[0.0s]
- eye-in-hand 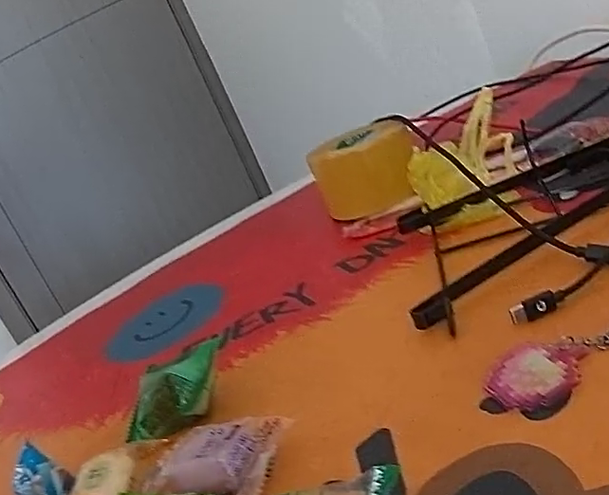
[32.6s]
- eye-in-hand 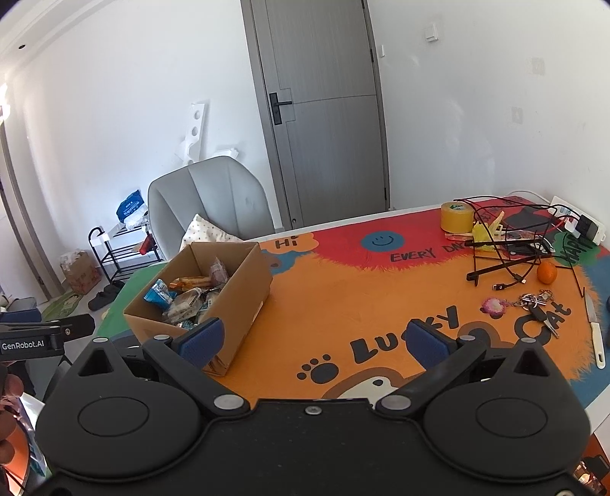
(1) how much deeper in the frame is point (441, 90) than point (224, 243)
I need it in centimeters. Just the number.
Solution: 57.9
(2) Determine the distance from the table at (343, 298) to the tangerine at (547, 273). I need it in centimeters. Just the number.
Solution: 37.3
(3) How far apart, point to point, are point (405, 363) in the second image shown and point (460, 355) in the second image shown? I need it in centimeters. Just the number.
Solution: 28.7
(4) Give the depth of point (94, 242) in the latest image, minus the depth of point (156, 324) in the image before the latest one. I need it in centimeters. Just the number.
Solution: 125.9
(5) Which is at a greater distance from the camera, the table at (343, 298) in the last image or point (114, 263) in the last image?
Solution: point (114, 263) in the last image
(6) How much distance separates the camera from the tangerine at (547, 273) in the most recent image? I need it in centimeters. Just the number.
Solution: 37.2
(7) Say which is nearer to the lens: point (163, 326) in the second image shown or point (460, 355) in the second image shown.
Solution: point (460, 355) in the second image shown
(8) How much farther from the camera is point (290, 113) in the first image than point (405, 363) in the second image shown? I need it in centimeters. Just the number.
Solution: 134.9
